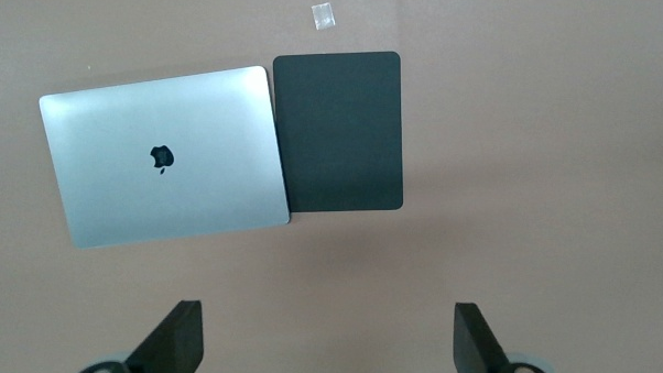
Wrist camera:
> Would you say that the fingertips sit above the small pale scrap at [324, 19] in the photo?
No.
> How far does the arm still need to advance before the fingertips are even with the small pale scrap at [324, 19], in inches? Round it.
15 in.
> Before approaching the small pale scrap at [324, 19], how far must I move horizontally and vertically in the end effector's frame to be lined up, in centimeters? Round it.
Left: 3 cm and up: 19 cm.
